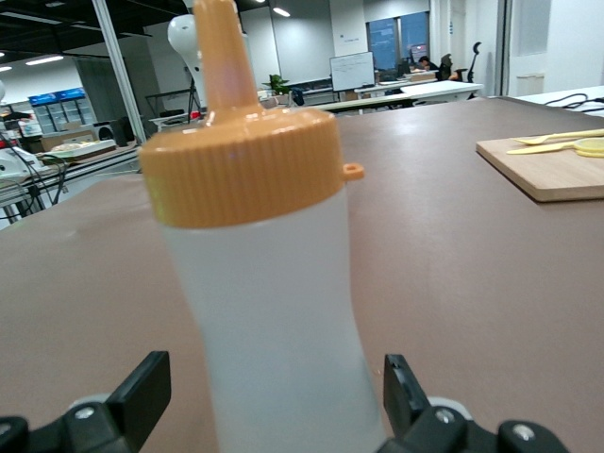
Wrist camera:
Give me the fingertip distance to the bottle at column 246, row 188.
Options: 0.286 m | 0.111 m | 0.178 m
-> 0.111 m
